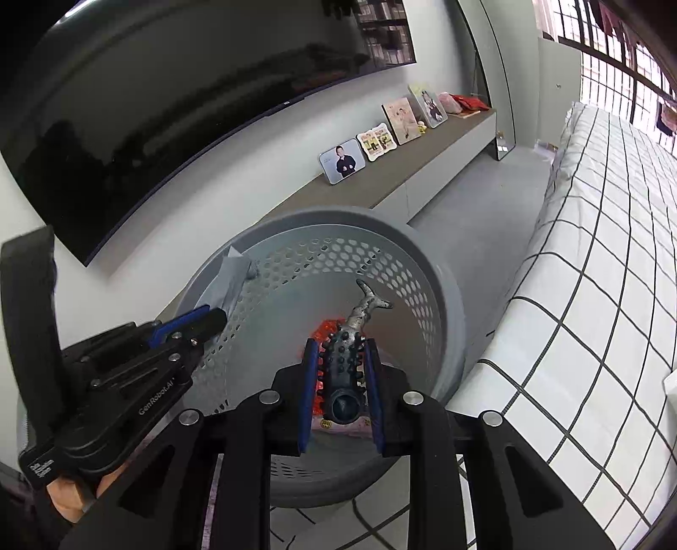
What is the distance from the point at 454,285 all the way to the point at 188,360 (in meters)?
0.17

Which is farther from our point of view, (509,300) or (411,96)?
(411,96)

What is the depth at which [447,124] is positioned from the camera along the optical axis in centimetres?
102.2

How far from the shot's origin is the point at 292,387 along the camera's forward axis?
0.09 metres

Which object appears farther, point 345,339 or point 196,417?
point 345,339

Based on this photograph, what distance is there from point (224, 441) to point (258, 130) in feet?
2.82

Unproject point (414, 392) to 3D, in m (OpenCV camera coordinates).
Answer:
(0.025, 0.035, 0.079)

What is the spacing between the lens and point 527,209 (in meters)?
1.08

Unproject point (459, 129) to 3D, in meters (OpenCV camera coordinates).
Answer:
(0.574, -0.761, 0.977)

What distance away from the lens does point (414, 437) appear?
2.51 inches

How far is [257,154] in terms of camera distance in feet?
2.40

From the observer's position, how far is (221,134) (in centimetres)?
54.8

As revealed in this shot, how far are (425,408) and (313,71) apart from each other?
88.8 centimetres

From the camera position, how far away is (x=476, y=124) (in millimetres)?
995

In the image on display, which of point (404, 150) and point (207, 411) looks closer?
point (207, 411)

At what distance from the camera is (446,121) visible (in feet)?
3.43

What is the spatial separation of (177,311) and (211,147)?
53.7 centimetres
